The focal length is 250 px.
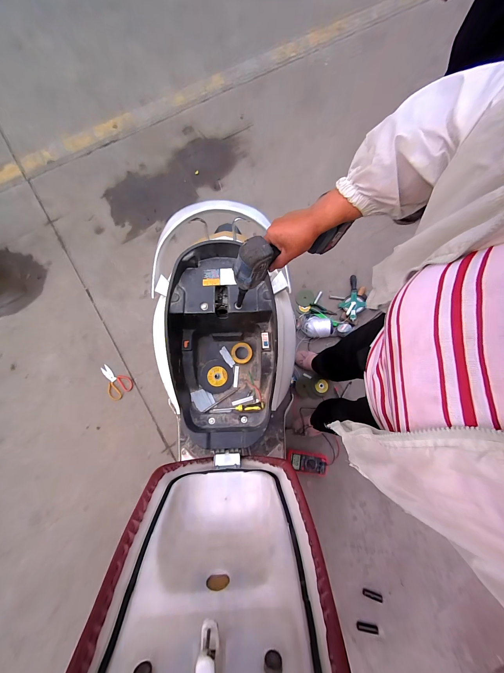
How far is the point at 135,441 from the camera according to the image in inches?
48.78

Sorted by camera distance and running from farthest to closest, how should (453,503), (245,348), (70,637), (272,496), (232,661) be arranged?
(70,637) > (245,348) > (272,496) > (232,661) > (453,503)

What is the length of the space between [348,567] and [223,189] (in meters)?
2.050

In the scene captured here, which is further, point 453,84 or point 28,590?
point 28,590

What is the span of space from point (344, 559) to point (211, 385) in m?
0.980

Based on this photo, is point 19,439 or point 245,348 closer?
point 245,348

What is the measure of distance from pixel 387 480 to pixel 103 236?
176.1 centimetres

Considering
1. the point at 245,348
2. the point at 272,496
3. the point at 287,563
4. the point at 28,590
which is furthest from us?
the point at 28,590

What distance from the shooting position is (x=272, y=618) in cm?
36.6

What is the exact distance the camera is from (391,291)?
0.404m

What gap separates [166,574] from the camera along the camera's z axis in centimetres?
42.8

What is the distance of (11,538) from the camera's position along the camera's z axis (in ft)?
3.820

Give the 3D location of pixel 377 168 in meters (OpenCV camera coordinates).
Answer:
(0.167, -0.222, 0.330)

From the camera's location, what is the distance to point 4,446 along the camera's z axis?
125.1 cm

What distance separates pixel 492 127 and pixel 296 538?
64.5 cm

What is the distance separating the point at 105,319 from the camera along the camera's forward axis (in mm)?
1382

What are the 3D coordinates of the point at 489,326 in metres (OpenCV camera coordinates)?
(0.185, -0.008, 0.194)

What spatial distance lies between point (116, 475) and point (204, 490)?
0.799 meters

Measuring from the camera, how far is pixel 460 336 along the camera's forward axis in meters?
0.212

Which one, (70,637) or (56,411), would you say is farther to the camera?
(56,411)

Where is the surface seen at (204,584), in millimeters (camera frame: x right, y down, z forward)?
(-79, 415, 417)

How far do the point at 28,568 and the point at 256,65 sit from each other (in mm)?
3111

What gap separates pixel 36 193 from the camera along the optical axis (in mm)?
1536
